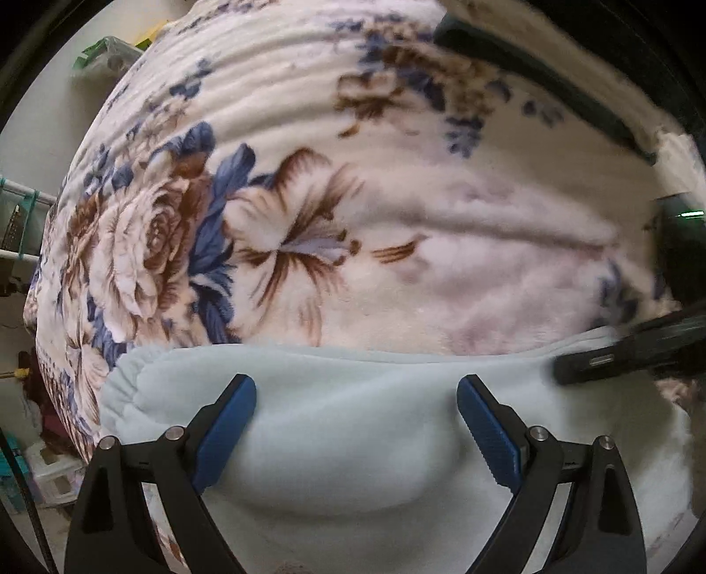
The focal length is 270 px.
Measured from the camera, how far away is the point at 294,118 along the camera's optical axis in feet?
0.570

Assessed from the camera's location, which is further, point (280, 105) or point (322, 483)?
point (280, 105)

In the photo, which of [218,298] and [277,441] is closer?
[277,441]

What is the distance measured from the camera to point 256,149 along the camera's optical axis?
0.583 feet

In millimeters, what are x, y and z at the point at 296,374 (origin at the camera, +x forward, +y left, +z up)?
(127, 29, -36)

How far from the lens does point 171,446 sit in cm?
6.1

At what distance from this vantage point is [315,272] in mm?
166

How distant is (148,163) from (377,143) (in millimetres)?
235

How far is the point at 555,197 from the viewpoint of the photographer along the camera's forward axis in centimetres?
14.8

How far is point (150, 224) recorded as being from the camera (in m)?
0.189

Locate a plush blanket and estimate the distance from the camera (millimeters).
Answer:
(397,212), 161 millimeters

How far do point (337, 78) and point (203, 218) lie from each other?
159 millimetres

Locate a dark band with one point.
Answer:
[552, 84]

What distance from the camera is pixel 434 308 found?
0.156 meters

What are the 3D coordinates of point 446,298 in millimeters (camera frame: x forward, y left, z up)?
(155, -54, 1)

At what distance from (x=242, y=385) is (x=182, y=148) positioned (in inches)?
9.03

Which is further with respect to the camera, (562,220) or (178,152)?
(178,152)

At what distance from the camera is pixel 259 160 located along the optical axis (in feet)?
0.580
